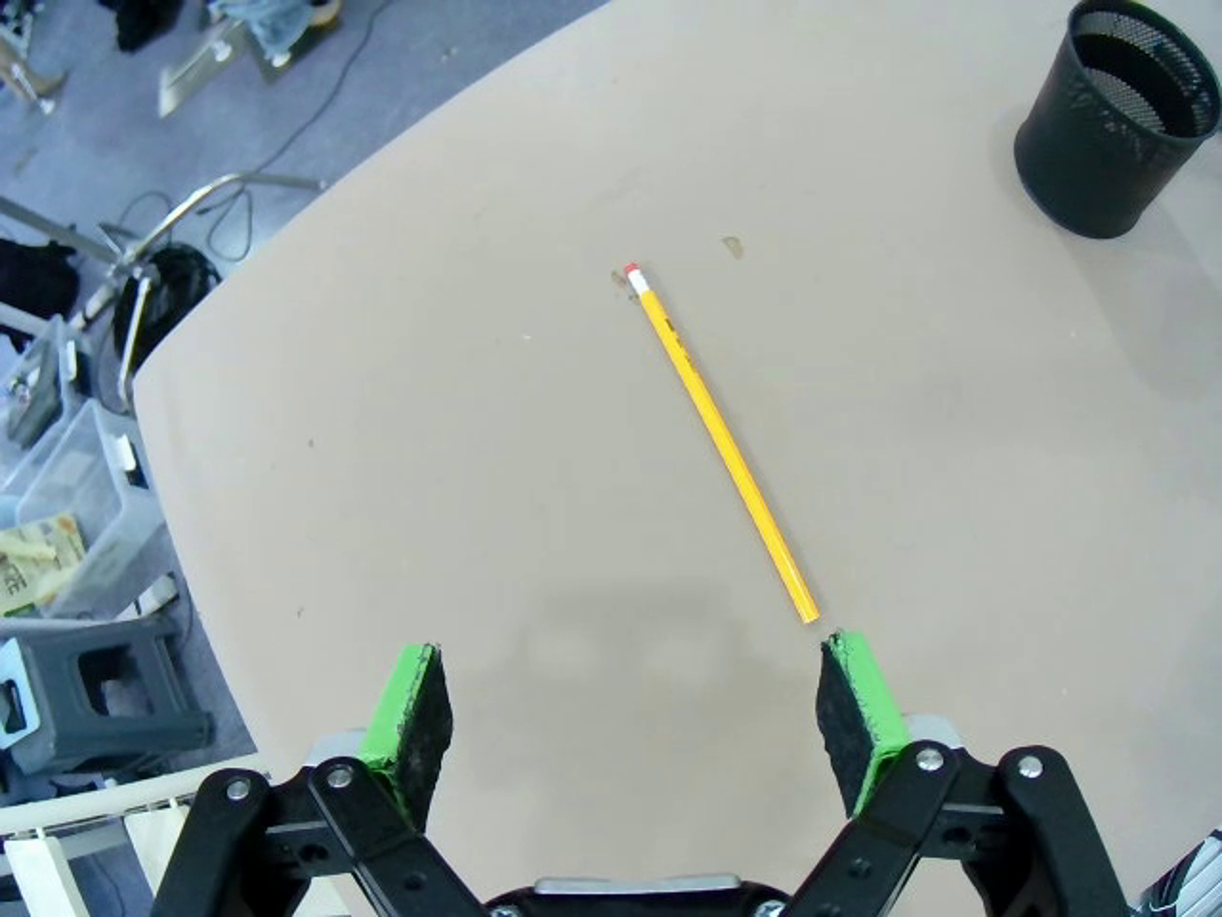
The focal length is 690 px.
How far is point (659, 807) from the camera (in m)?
0.294
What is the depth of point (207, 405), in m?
0.386
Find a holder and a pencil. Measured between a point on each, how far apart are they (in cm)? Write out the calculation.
Holder: at (1117, 115), depth ≈ 19.4 cm
Pencil: at (724, 446), depth ≈ 30.4 cm
Offset across the image ≈ 19.8 cm
Depth offset = 30.4 − 19.4 = 11.0 cm
Straight-line distance = √(offset across the image² + depth offset²) = √(19.8² + 11.0²) = 22.7 cm
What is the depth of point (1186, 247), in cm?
26.4
